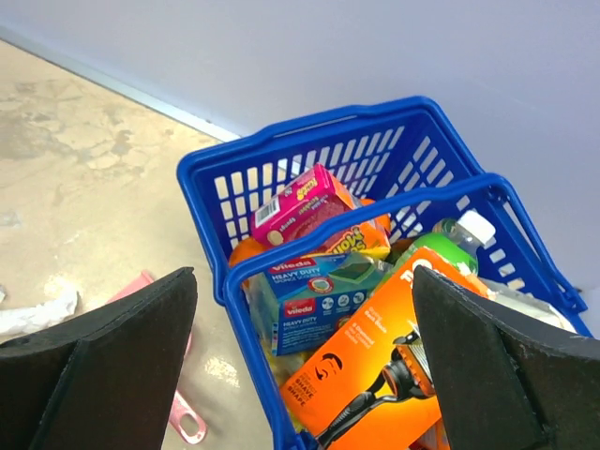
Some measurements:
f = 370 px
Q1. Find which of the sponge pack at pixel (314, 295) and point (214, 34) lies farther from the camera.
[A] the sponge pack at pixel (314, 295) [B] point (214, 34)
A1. [B] point (214, 34)

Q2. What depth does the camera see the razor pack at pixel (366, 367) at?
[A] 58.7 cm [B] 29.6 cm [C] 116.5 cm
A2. [B] 29.6 cm

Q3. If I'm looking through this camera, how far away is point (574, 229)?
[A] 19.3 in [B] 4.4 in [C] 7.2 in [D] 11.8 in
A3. [A] 19.3 in

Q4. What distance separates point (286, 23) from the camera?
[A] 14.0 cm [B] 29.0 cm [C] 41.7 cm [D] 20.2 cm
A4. [C] 41.7 cm

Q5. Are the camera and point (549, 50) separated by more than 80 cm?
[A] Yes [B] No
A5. [B] No

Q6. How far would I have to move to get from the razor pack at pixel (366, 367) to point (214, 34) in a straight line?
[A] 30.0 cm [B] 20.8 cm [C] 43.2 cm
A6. [C] 43.2 cm

